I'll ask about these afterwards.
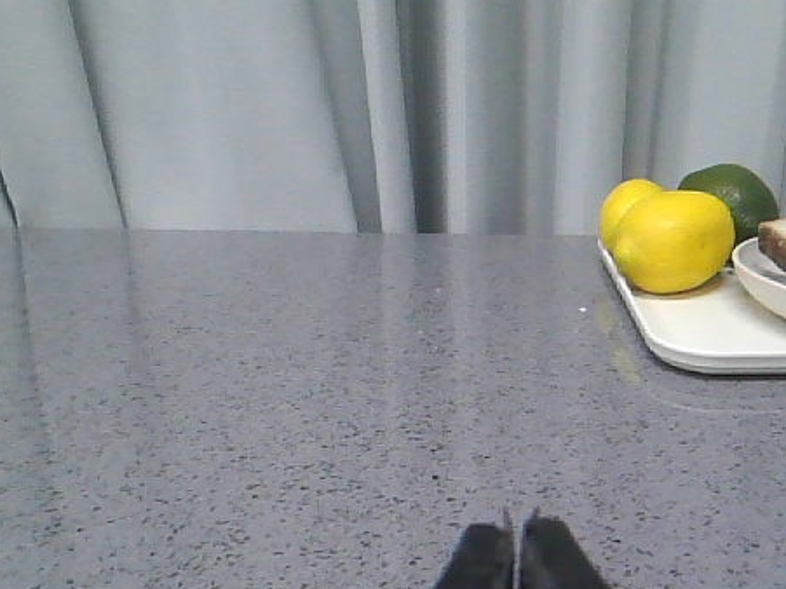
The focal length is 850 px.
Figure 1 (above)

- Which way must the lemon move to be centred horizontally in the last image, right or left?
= left
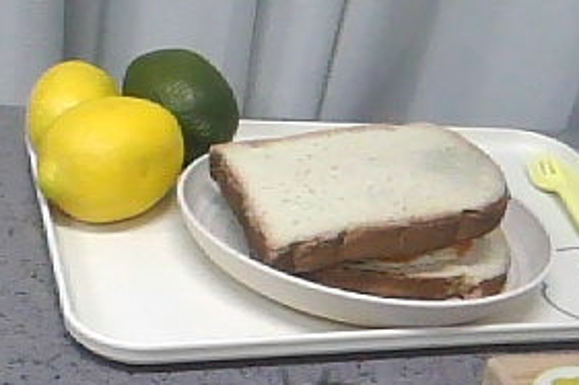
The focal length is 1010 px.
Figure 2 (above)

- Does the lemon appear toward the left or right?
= left
